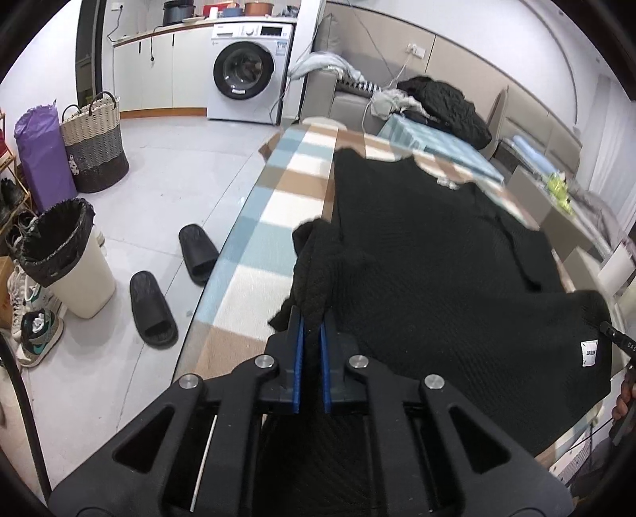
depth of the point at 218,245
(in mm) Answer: Approx. 961 mm
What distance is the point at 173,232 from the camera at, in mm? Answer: Approx. 967 mm
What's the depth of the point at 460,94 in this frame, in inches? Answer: Approx. 61.7 in
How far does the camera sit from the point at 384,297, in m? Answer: Approx. 0.200 m
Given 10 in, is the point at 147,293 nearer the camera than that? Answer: No
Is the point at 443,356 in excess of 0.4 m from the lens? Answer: No
